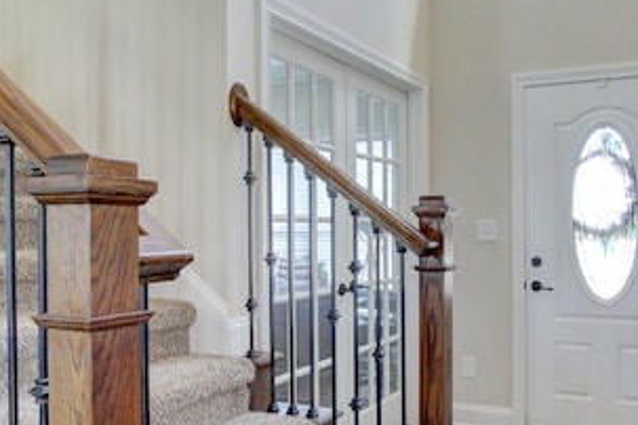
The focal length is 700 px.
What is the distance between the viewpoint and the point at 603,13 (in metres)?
3.71

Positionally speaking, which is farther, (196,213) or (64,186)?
(196,213)

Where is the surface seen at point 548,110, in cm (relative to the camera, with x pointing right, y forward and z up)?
(130, 384, 58)

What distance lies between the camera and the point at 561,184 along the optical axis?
3.79 metres

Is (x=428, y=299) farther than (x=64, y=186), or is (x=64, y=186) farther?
(x=428, y=299)

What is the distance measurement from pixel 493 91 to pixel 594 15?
680 millimetres

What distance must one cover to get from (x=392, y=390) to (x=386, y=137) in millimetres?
1390

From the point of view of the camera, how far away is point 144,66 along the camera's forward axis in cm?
261

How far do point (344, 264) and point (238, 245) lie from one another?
893 millimetres

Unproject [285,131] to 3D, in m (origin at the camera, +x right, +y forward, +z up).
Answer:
(-0.10, 2.37, 0.27)

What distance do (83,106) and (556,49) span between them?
8.24ft

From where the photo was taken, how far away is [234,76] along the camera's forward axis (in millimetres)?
2464

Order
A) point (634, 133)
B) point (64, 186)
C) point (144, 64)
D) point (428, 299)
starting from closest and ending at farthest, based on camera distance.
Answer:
point (64, 186), point (428, 299), point (144, 64), point (634, 133)

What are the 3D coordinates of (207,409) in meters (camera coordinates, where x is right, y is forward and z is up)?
(-0.33, 2.16, -0.60)

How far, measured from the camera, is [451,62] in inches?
163

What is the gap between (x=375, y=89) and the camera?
12.2ft

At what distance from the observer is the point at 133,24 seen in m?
2.63

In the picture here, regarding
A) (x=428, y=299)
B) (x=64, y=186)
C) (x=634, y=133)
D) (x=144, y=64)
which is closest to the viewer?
(x=64, y=186)

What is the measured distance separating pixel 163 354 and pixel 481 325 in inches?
86.1

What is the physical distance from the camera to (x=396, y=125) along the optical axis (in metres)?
3.99

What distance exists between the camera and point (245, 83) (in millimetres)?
2521

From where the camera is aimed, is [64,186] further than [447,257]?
No

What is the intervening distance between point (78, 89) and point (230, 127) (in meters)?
0.66
